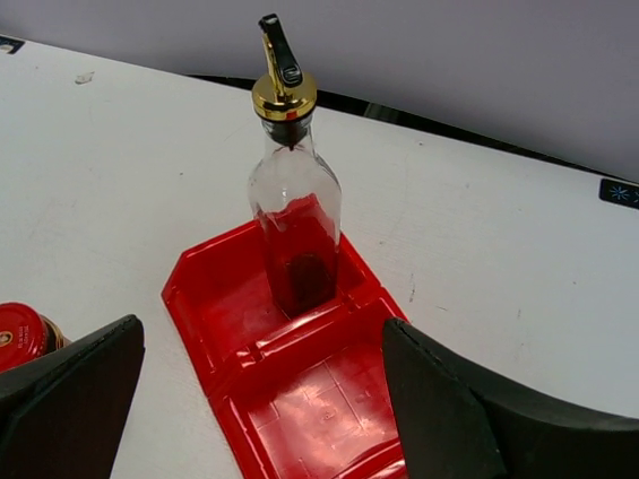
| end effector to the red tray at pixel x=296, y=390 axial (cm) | 10.1 |
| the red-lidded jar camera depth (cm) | 32.4 |
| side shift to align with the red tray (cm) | right: 2.1 |
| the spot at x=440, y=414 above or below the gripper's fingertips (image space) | below |
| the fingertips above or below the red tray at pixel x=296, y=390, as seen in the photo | above |
